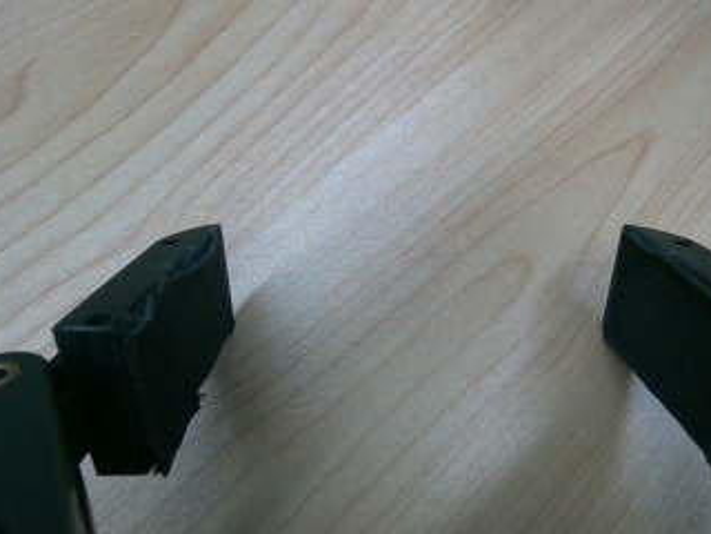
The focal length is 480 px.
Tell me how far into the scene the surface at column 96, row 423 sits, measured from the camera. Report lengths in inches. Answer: 2.5 in
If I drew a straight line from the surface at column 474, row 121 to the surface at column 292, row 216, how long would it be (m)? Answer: 0.054 m
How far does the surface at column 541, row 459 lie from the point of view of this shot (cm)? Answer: 9.2 cm
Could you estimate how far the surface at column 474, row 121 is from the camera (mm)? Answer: 125 mm
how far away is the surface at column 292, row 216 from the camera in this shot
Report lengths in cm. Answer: 11.6 cm
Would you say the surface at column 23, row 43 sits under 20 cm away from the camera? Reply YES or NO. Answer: YES
